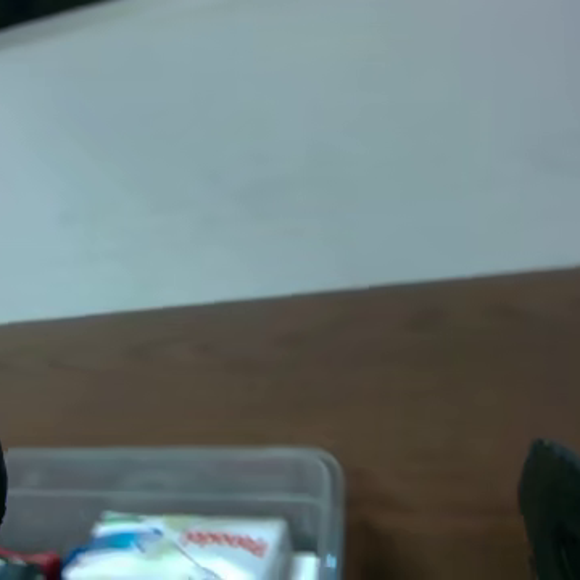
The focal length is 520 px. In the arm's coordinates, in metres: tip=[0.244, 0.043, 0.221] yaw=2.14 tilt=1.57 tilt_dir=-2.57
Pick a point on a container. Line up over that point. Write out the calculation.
Container: at (258, 508)
Spot straight below the gripper: below the image
Gap right in the image ≈ -0.051 m
Gap up in the image ≈ 0.158 m
Image right, in the arm's axes = (cos(yaw), sin(yaw)) = (cos(2.14), sin(2.14)) = (-0.539, 0.842)
Image up, in the arm's axes = (-sin(yaw), cos(yaw)) = (-0.842, -0.539)
Move = gap right × image right + gap up × image up = -0.051 × (-0.539, 0.842) + 0.158 × (-0.842, -0.539) = (-0.106, -0.128) m
Target = tip + move = (0.244, 0.043) + (-0.106, -0.128) = (0.138, -0.085) m
Length of the move = √((-0.106)² + (-0.128)²) = 0.166 m
Lined up before the move (within 0.02 m)? 0.166 ≥ 0.02, so no
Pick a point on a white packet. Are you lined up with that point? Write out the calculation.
White packet: at (187, 542)
Spot straight below the gripper: below the image
Gap right in the image ≈ -0.090 m
Gap up in the image ≈ 0.137 m
Image right, in the arm's axes = (cos(yaw), sin(yaw)) = (cos(2.14), sin(2.14)) = (-0.539, 0.842)
Image up, in the arm's axes = (-sin(yaw), cos(yaw)) = (-0.842, -0.539)
Move = gap right × image right + gap up × image up = -0.090 × (-0.539, 0.842) + 0.137 × (-0.842, -0.539) = (-0.067, -0.150) m
Target = tip + move = (0.244, 0.043) + (-0.067, -0.150) = (0.177, -0.107) m
Length of the move = √((-0.067)² + (-0.150)²) = 0.164 m
Lined up (within 0.02 m)? 0.164 ≥ 0.02, so no
